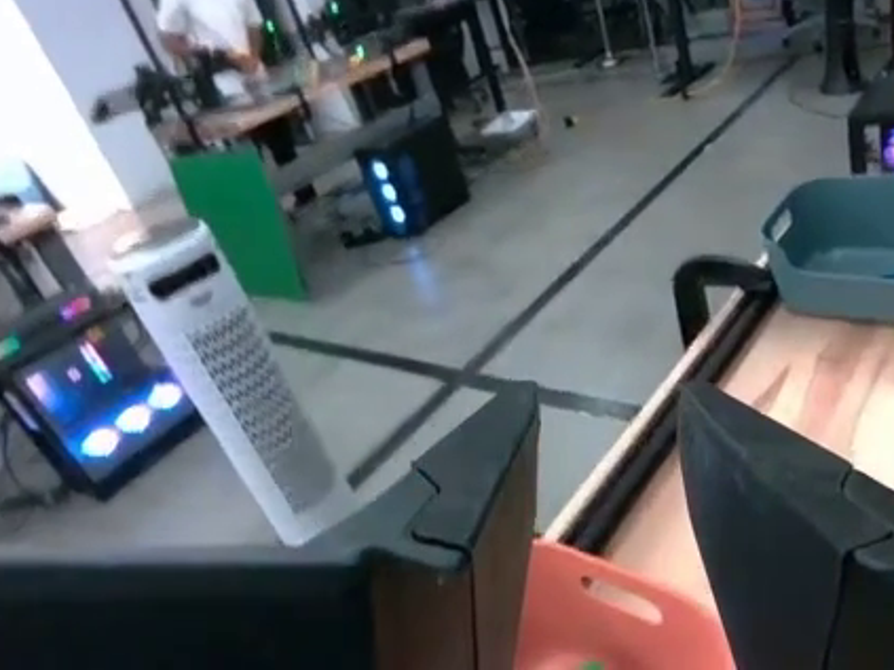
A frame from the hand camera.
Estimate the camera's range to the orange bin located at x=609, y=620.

around 35.5 cm

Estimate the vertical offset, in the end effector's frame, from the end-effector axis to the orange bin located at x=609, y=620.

down by 22.5 cm

